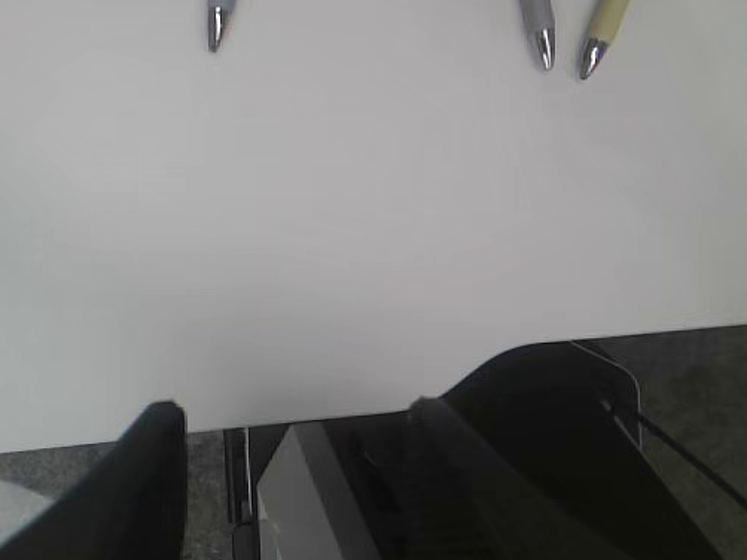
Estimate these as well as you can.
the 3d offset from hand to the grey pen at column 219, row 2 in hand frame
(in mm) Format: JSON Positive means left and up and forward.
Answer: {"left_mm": 29, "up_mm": 64, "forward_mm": 207}
